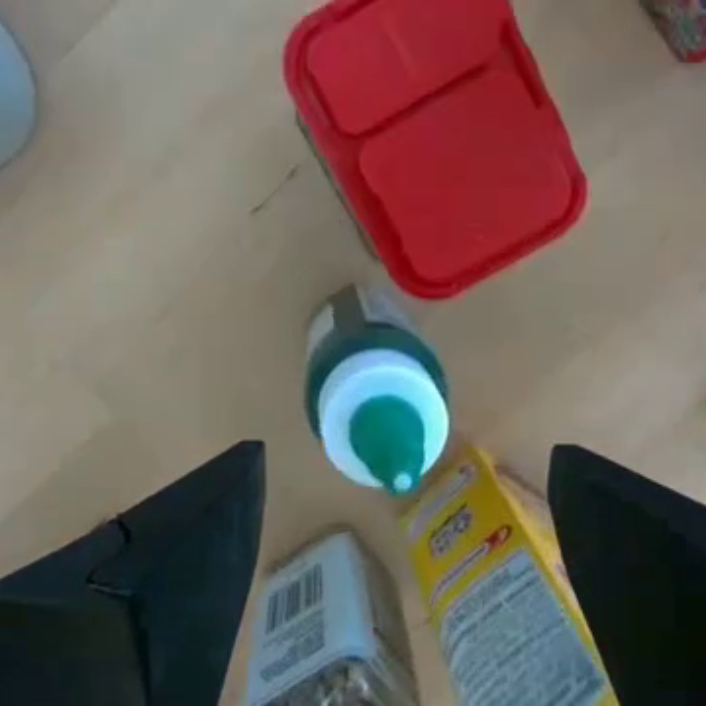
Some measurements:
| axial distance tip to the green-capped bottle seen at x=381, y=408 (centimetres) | 2.0 |
